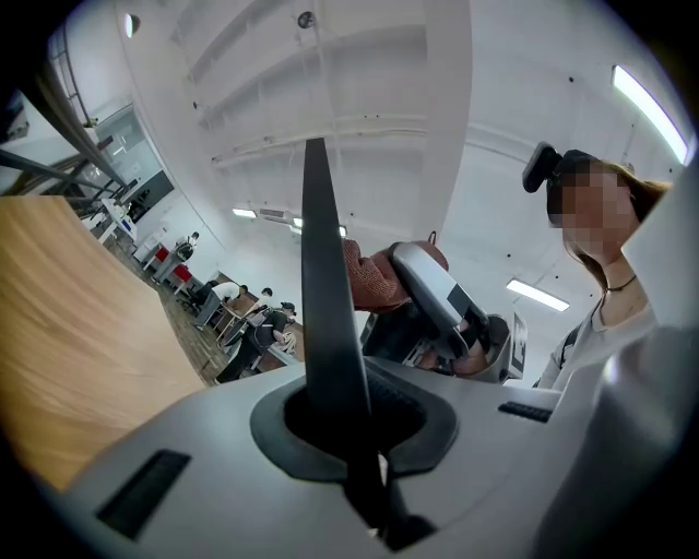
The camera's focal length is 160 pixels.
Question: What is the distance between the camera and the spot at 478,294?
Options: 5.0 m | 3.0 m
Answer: 3.0 m

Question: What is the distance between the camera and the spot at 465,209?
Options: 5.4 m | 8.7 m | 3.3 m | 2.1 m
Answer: 2.1 m

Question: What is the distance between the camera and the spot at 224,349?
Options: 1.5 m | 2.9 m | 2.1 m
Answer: 2.9 m

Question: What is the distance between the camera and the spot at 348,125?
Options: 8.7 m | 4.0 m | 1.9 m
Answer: 1.9 m

